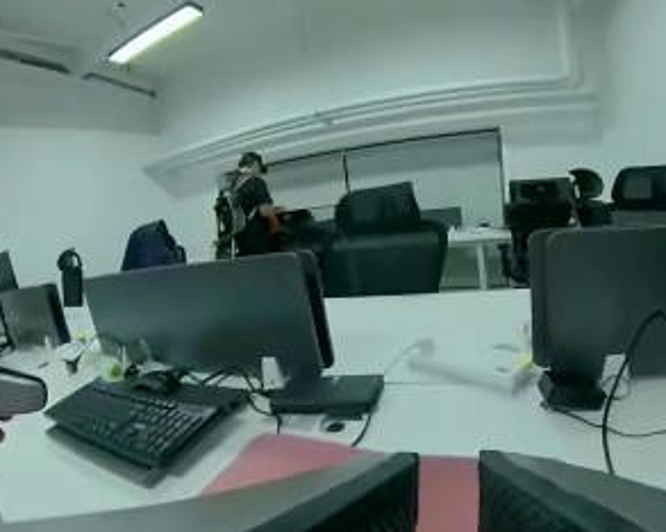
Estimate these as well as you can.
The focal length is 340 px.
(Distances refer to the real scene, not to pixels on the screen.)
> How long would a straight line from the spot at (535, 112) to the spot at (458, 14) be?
123 centimetres.
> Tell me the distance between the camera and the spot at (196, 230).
484 centimetres.
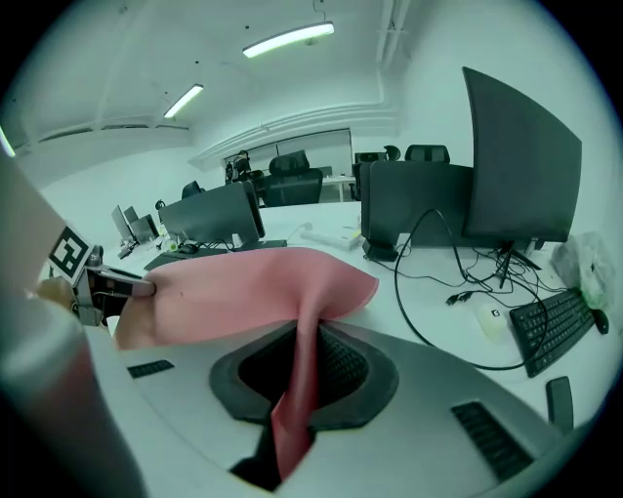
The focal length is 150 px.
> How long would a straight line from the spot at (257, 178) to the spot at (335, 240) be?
250 centimetres.
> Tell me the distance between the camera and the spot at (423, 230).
36 centimetres.
